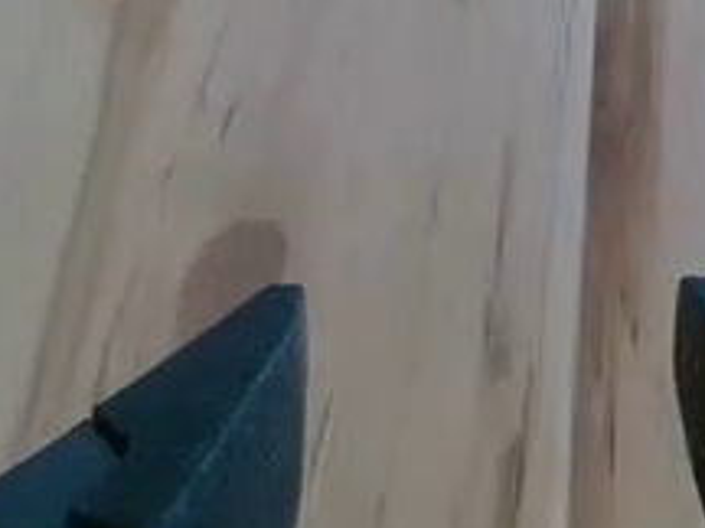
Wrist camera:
The depth of the spot at (8, 262) is 7 inches.
Along the camera's viewing axis, the spot at (576, 330) is 8 inches out.
The camera depth at the spot at (556, 298) is 8 inches.
